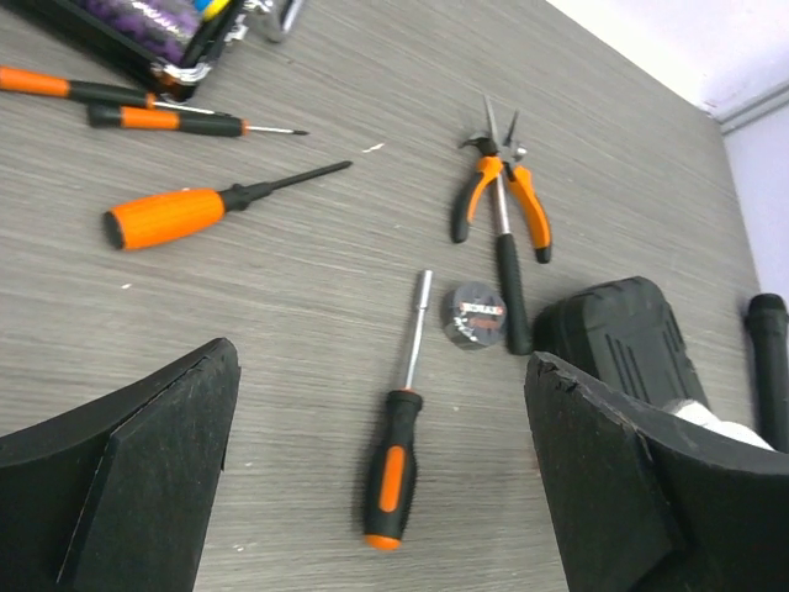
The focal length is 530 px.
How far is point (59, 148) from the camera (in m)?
0.295
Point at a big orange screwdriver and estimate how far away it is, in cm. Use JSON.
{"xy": [147, 222], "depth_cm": 28.5}
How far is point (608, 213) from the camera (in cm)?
60.1
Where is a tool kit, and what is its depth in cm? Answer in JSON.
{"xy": [162, 40], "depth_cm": 30.8}
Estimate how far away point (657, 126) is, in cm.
74.5
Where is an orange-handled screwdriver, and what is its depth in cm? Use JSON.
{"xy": [393, 463], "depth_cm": 32.6}
